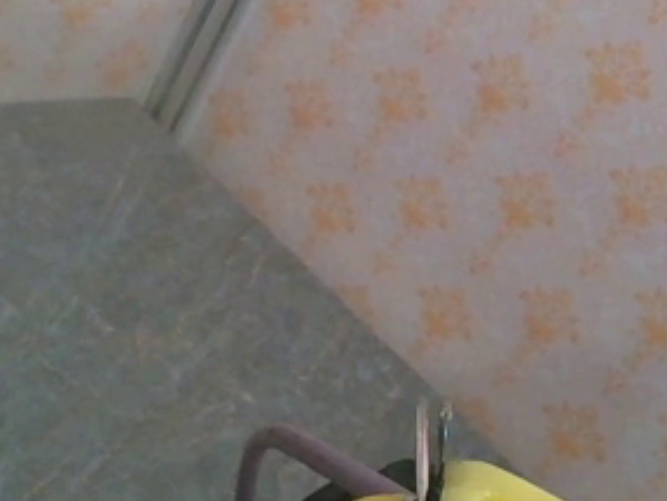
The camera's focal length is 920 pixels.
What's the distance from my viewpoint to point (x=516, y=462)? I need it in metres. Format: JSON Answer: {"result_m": 0.77}
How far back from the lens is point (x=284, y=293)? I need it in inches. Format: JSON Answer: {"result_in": 29}
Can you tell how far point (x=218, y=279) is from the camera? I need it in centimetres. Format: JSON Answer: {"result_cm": 72}
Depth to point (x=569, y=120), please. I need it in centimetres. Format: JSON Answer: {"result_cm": 69}
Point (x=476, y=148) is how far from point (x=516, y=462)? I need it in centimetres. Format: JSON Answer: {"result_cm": 26}
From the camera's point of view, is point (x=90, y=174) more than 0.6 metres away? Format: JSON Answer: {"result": true}
